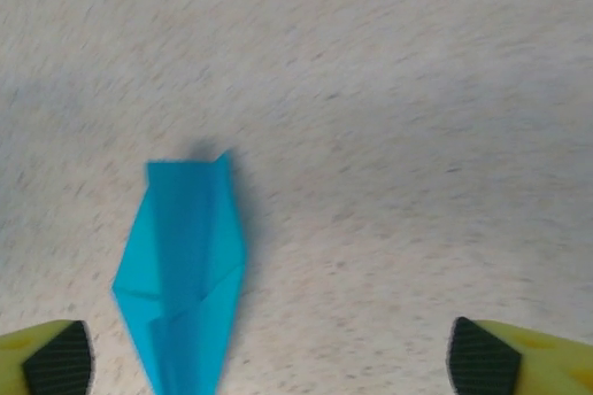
Query: How far does the TCP still need to travel forward to reach the level of the paper plane at <177, 284> in mm? Number only.
Result: 170
Query: Is the paper plane at <177, 284> located at the right of the gripper, in this picture?
Result: nope
